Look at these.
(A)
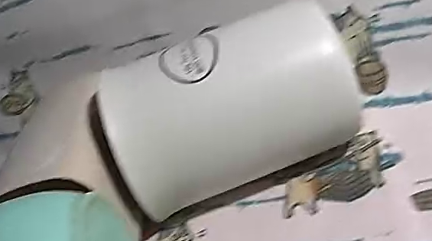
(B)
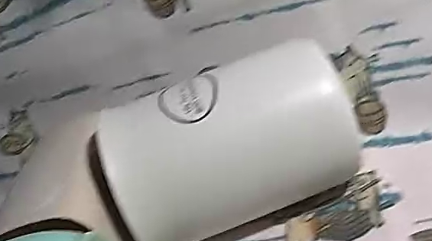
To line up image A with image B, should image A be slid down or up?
Down.
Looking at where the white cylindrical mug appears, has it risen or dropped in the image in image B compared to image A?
Dropped.
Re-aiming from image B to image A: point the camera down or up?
Down.
